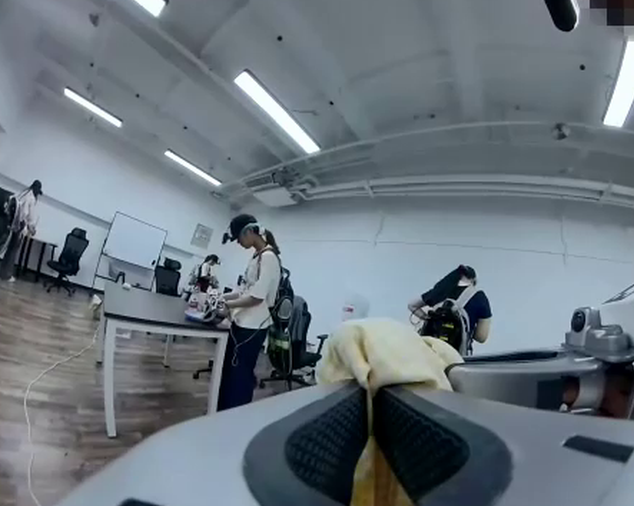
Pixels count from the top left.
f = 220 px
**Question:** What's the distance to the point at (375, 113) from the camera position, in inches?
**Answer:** 103.6 inches

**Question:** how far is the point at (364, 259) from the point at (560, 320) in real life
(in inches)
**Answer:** 99.7 inches

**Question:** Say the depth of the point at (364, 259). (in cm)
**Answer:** 295.8 centimeters

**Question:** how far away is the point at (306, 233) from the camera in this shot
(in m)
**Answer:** 3.823 meters

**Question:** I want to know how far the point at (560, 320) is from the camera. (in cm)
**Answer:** 126.6 centimeters

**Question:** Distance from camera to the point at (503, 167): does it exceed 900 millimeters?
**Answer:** Yes

